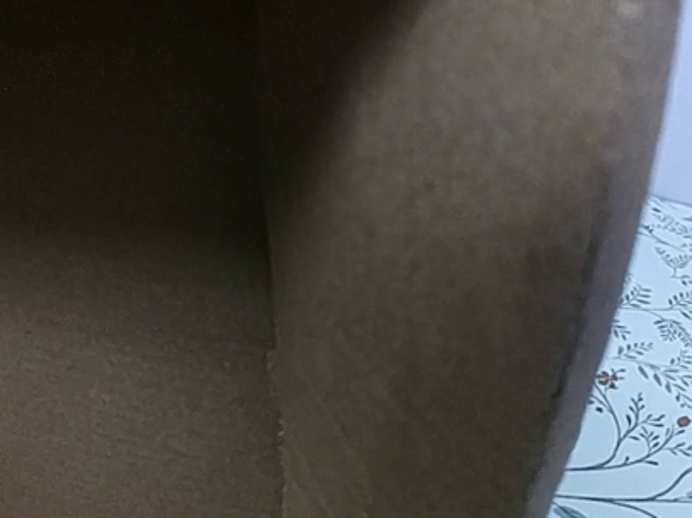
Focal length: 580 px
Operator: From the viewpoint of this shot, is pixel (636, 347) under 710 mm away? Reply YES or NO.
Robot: YES
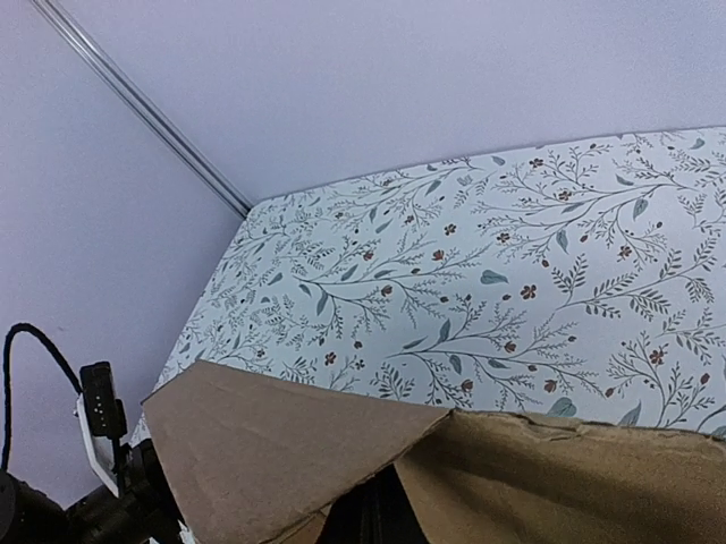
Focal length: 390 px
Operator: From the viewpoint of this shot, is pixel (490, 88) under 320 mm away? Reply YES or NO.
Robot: NO
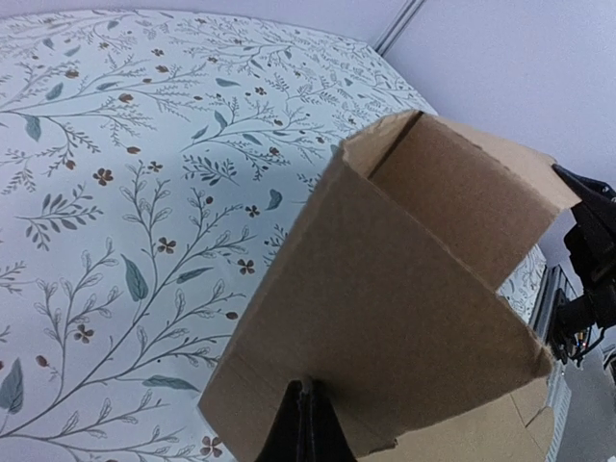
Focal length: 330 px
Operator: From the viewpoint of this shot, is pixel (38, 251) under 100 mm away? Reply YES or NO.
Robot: NO
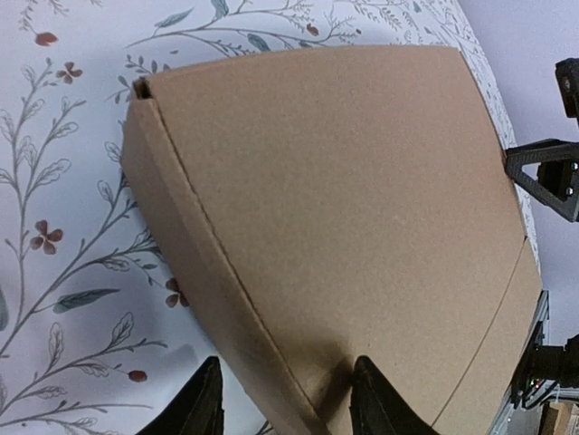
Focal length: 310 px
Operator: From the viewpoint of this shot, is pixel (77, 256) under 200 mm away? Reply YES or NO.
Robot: YES
